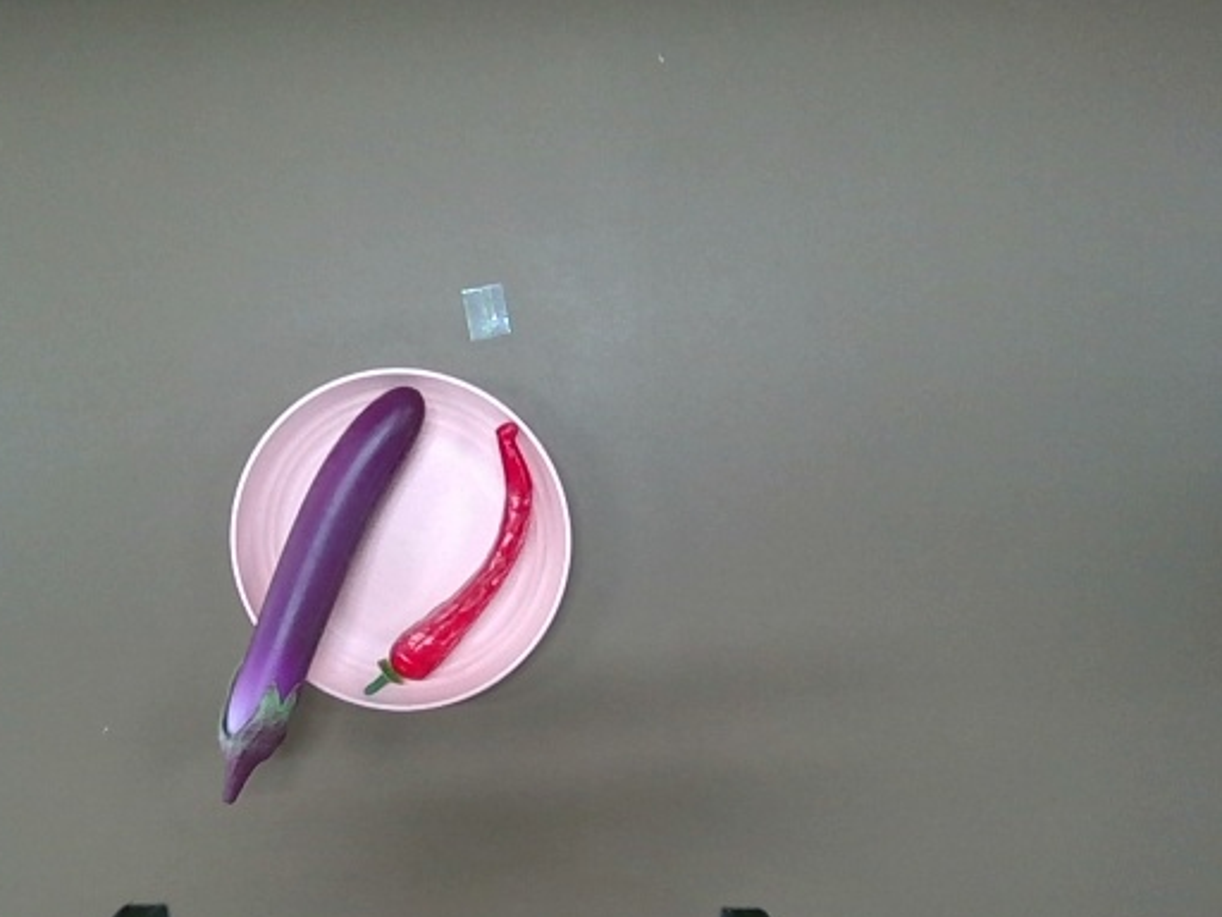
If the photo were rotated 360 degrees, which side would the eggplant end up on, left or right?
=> Left
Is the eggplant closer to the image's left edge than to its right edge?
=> Yes
